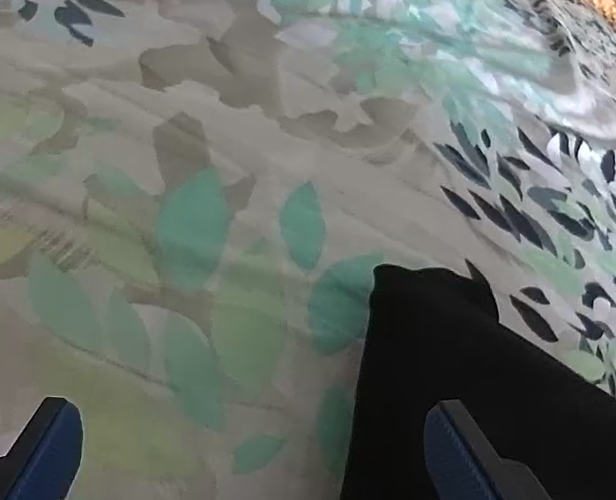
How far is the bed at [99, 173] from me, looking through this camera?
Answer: 230 mm
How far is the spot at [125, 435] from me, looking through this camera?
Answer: 173 mm
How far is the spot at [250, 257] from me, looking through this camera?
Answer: 241 mm
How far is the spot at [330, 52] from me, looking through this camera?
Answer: 379 mm
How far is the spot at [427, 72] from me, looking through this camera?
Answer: 426 mm
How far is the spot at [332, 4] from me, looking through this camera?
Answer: 419 mm
